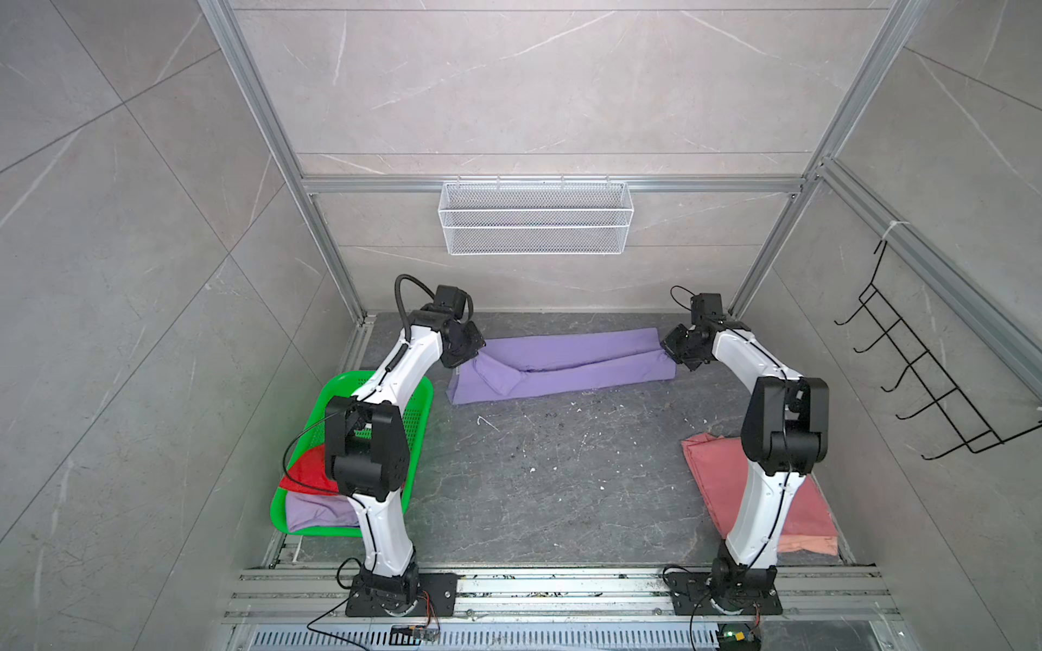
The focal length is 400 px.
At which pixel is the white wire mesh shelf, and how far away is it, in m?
(596, 222), 0.898 m
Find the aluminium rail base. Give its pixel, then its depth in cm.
(271, 612), 73.9 cm
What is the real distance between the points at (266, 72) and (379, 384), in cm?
69.8
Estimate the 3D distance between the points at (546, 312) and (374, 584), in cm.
82.2
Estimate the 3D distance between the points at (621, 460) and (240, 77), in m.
1.104
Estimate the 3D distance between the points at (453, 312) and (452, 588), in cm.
52.8
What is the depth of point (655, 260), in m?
1.118
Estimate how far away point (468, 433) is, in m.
0.970
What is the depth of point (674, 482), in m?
0.895
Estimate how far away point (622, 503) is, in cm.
86.2
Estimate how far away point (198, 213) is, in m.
0.672
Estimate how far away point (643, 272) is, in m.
1.145
